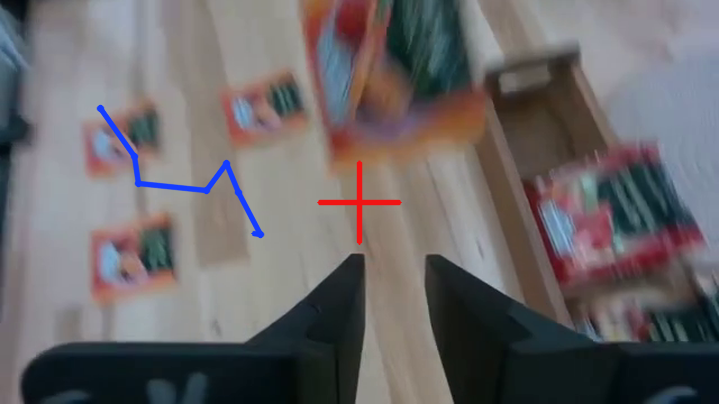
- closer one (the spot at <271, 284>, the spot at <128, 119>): the spot at <271, 284>
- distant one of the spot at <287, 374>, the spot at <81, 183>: the spot at <81, 183>
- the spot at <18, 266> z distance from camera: 0.328 m
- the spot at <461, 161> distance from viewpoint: 0.306 m
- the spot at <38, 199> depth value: 0.349 m
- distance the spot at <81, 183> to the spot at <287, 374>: 0.410 m
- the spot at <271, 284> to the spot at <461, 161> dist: 0.186 m
